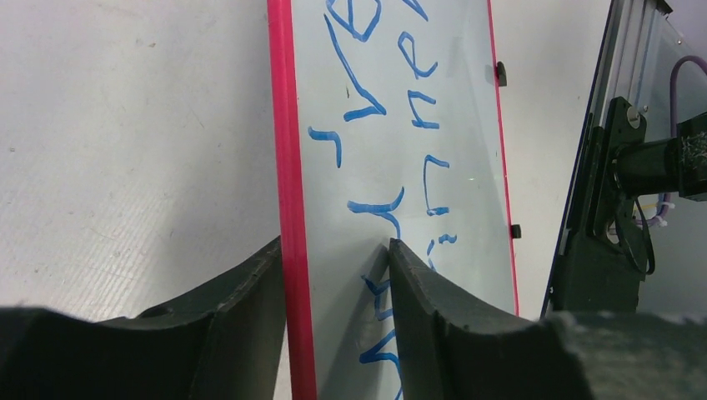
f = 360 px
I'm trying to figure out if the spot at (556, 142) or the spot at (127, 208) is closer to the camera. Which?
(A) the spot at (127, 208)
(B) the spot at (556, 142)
A
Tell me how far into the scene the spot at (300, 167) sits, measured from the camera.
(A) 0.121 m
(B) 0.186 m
A
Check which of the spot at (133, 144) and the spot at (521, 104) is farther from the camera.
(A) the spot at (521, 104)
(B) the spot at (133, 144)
A
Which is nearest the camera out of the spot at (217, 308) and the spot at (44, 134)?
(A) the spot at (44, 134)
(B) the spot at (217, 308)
B
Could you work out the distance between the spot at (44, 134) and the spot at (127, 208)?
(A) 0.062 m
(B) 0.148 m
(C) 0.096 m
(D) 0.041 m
A
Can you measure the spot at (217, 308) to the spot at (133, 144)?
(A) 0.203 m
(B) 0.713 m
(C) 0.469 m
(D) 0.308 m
A
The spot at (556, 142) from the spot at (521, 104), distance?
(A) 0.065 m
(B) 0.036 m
A
